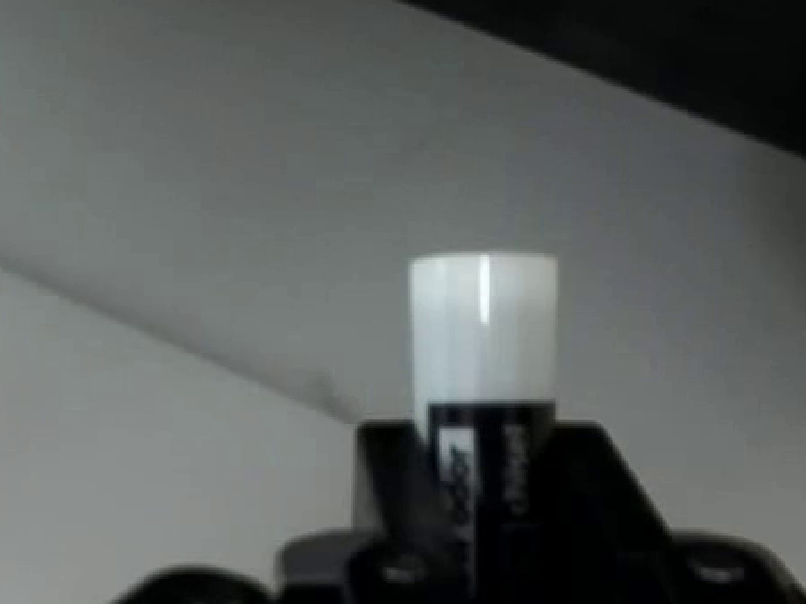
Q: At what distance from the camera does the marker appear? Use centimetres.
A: 15.6 centimetres.
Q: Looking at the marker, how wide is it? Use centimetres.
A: 1.6 centimetres.
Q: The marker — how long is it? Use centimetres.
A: 4.1 centimetres.
